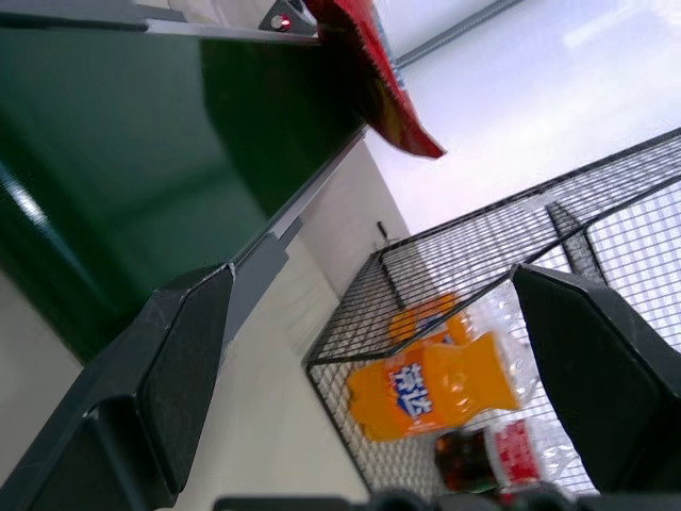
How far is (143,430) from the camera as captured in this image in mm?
60

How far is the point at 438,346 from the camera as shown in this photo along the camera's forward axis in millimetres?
312

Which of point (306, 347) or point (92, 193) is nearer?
point (92, 193)

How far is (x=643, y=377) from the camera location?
63mm

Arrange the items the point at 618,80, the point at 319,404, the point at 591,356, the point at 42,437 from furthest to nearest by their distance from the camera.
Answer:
the point at 618,80 → the point at 319,404 → the point at 591,356 → the point at 42,437

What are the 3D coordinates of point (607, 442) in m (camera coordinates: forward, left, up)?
(0.070, -0.045, -0.032)

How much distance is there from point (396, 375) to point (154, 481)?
25.9 cm

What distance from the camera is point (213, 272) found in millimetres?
89

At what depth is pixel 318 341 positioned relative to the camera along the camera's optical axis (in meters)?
0.328

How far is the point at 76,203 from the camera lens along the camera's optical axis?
0.086 metres

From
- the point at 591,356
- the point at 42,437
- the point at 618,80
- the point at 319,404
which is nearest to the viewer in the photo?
the point at 42,437

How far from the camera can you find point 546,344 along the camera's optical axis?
91 mm

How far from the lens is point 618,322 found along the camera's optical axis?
7.1 cm

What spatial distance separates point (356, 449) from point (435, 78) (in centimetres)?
66.6

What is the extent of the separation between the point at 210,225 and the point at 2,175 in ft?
0.159

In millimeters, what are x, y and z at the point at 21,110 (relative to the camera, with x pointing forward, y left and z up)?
(86, 66, 31)

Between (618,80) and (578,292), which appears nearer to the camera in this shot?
(578,292)

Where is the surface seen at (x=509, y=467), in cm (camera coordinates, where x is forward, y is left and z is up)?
(40.4, -16.4, -20.5)

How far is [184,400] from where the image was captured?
71mm

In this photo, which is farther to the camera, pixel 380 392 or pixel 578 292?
pixel 380 392

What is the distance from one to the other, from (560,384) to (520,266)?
3.3cm

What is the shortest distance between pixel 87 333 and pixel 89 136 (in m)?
0.045

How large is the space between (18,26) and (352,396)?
293 mm
